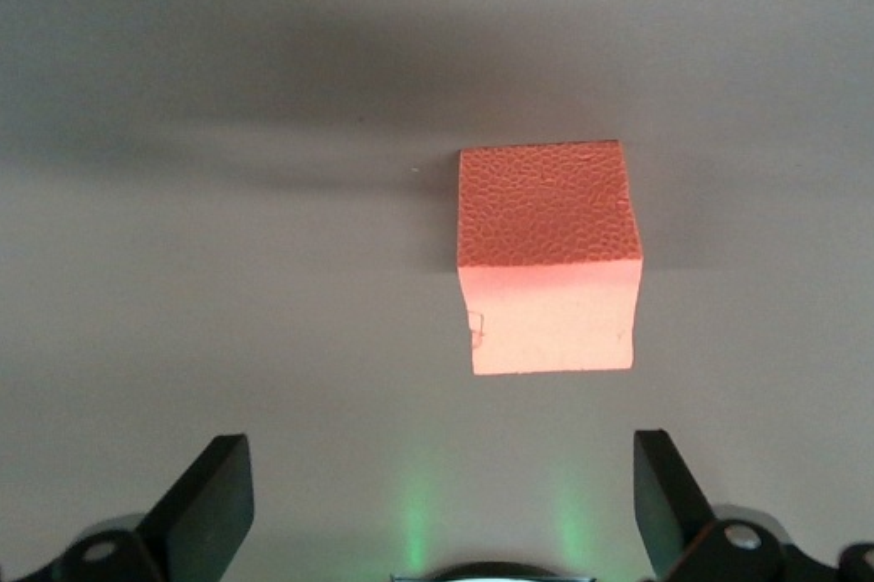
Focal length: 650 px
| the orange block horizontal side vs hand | Right |
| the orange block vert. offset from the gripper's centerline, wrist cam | 4 cm up |
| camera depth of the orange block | 21 cm |
